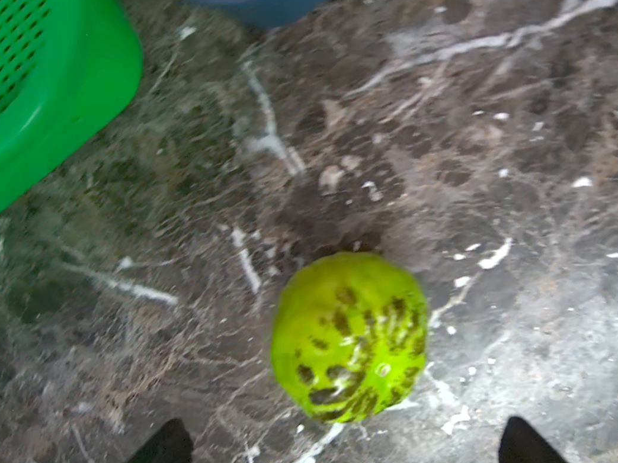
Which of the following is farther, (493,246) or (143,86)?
(143,86)

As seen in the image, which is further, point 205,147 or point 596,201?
point 205,147

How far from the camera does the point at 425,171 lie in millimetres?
221

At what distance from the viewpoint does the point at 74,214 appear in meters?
0.28

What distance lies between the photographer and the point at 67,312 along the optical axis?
0.28 metres

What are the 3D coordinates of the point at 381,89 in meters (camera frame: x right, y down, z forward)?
(0.042, -0.076, 0.222)

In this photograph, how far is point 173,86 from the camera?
0.821ft

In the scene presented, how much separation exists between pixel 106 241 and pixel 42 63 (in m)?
0.14

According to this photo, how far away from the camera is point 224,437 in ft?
0.87

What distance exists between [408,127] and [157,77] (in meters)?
0.16

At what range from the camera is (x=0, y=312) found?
0.967ft

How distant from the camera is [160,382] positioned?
27.2cm

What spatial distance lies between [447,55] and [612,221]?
122 millimetres

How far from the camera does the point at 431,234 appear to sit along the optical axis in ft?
0.73

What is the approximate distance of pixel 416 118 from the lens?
219mm

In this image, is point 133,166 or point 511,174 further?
point 133,166

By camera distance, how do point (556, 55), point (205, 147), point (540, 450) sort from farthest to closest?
1. point (205, 147)
2. point (556, 55)
3. point (540, 450)

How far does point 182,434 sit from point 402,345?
0.10 m

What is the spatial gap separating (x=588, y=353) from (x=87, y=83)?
0.29 metres

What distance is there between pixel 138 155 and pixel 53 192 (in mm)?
66

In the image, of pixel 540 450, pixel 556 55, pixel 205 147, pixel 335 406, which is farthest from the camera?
pixel 205 147

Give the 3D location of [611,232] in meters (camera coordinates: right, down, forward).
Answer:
(0.163, 0.000, 0.201)

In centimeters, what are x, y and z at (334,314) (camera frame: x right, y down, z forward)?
(1.1, 3.1, 16.3)
